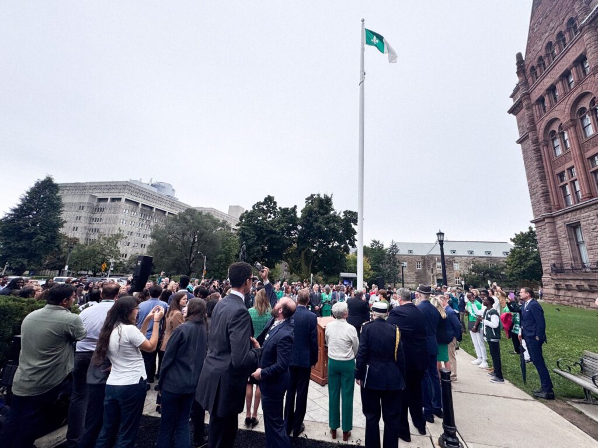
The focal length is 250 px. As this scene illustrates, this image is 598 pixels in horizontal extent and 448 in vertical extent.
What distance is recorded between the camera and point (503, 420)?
4.55 meters

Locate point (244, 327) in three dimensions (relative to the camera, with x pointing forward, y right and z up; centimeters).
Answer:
(267, -58, -111)

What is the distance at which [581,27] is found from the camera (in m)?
21.2

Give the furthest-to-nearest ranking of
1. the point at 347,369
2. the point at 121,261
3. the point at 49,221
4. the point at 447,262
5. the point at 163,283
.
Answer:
1. the point at 447,262
2. the point at 121,261
3. the point at 49,221
4. the point at 163,283
5. the point at 347,369

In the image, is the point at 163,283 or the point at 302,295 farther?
the point at 163,283

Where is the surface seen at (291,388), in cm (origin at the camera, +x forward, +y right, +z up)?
(407, -12, -268)

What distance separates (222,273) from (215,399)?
53.3 metres

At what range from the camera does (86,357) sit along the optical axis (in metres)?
3.45

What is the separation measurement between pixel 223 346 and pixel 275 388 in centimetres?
99

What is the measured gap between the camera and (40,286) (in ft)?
24.6

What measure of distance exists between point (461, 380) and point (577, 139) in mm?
28979

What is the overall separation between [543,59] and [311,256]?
3391 centimetres

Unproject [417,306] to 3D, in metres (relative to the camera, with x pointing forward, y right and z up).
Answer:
(4.85, 2.29, -1.60)

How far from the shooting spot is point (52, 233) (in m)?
44.2

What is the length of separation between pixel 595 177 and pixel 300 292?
31.1 metres

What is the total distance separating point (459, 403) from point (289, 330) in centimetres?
468

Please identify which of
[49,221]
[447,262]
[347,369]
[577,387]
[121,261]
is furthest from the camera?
[447,262]

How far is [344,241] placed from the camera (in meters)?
35.4

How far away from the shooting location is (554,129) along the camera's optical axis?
2500cm

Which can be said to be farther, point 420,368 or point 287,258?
point 287,258

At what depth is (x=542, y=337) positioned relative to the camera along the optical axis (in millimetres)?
5543

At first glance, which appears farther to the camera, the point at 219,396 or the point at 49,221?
the point at 49,221

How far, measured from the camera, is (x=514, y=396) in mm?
5582
